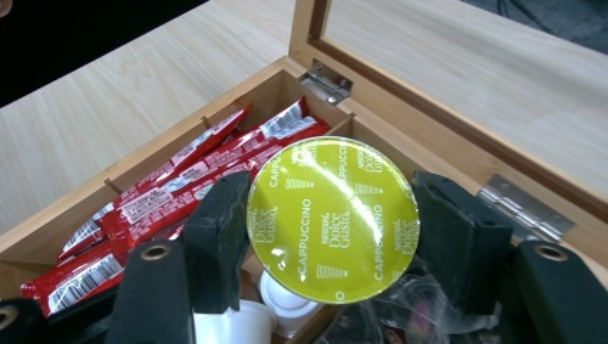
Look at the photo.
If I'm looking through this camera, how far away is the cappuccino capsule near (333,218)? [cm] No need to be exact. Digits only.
8
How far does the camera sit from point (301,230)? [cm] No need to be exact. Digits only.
8
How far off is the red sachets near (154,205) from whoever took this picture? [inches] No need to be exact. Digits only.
7
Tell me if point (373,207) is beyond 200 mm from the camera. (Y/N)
N
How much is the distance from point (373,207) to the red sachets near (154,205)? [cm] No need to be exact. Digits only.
13
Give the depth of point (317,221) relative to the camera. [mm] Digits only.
84
